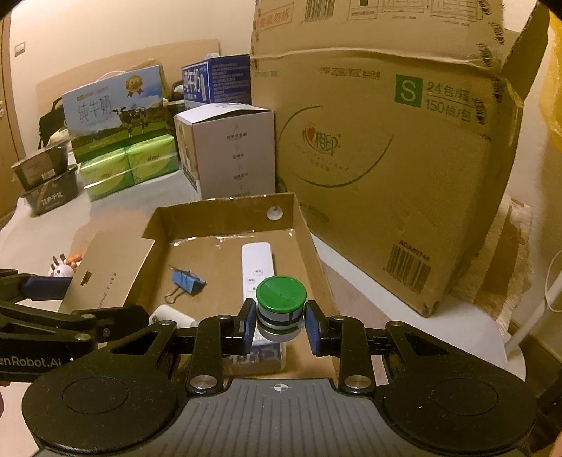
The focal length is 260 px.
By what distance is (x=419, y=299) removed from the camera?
275 mm

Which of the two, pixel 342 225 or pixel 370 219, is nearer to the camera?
pixel 370 219

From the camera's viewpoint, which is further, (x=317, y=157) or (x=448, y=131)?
(x=317, y=157)

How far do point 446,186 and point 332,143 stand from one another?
149 millimetres

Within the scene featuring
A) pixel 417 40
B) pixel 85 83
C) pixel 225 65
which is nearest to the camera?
pixel 417 40

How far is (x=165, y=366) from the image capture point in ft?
0.22

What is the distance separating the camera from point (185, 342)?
0.08 metres

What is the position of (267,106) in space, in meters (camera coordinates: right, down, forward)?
(-0.023, -0.223, 0.387)

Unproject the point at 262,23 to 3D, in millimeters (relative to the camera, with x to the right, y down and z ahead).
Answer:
(-31, -359, 315)

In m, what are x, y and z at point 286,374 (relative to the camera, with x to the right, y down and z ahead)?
(0.005, 0.128, 0.234)

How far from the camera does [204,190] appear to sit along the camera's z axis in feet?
1.25

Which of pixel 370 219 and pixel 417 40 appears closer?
pixel 417 40

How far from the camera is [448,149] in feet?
0.60

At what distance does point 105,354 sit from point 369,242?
304mm

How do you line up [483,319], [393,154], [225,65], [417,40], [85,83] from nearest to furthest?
1. [417,40]
2. [393,154]
3. [483,319]
4. [225,65]
5. [85,83]

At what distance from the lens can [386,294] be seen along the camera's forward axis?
12.34 inches

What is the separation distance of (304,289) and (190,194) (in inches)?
18.14

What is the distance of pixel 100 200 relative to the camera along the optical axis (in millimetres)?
539

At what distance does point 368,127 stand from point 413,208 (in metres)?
0.10

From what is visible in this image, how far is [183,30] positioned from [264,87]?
1.65 meters

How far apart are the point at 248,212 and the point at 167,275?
0.499 ft

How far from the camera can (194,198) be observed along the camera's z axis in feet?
1.42

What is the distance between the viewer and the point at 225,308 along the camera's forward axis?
0.985ft
